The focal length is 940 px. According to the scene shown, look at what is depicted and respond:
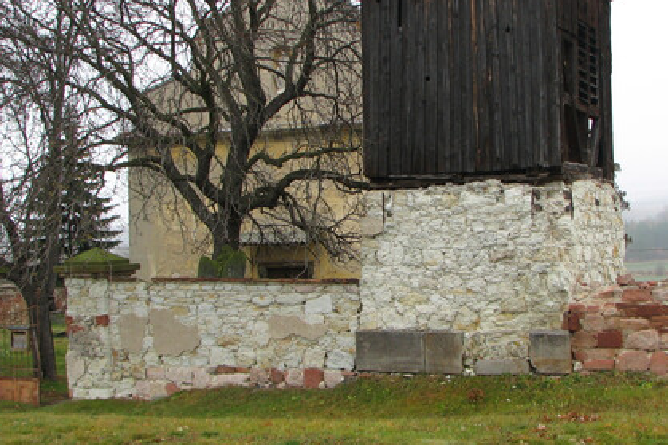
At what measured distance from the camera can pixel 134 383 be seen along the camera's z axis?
1435 centimetres

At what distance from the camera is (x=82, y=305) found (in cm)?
1468

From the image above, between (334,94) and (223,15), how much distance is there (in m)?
2.74

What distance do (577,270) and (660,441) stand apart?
4316 mm

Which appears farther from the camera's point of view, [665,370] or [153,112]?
[153,112]

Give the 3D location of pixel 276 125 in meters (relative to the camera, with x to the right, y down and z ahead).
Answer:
(-1.32, -2.25, 21.63)

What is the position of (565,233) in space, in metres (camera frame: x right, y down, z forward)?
(3.01, 0.15, 12.08)

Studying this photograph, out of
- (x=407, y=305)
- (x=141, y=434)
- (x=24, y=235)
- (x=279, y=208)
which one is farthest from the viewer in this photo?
(x=279, y=208)

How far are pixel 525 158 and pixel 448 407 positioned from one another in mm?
3383

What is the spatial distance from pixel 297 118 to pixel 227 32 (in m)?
3.35

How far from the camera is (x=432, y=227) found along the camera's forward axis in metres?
12.6

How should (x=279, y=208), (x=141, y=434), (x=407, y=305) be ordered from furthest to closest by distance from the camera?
1. (x=279, y=208)
2. (x=407, y=305)
3. (x=141, y=434)

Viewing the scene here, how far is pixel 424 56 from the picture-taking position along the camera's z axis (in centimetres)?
1309

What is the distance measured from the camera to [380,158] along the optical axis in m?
13.2

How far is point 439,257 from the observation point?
41.2 ft

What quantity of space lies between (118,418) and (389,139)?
5.21 metres

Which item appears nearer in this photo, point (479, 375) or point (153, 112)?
point (479, 375)

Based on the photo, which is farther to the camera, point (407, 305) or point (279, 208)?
point (279, 208)

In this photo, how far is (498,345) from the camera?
12.2m

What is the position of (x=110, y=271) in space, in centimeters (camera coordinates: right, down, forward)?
(-343, 76, 1460)

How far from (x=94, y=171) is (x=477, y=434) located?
8.68 meters

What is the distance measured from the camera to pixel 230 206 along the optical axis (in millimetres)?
15923

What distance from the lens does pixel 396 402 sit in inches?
475
